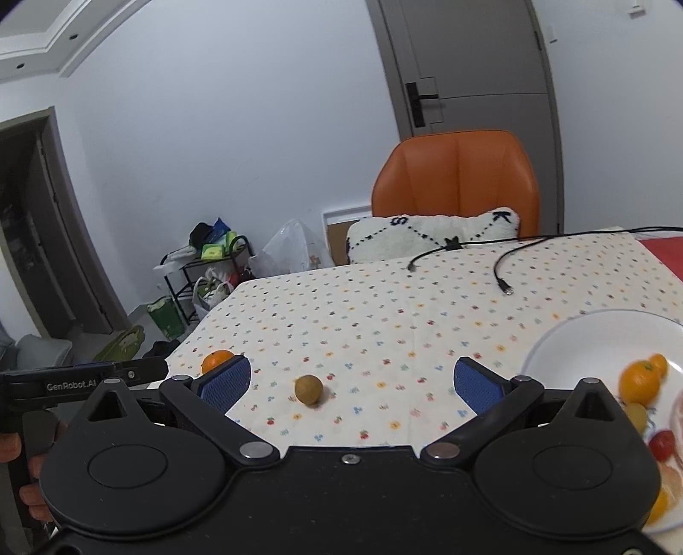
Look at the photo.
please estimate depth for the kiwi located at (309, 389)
27.0 cm
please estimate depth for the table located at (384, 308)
39.1 cm
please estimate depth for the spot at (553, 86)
116.9 cm
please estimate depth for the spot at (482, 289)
37.3 cm
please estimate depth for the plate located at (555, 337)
21.9 cm
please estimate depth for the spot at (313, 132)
153.9 cm
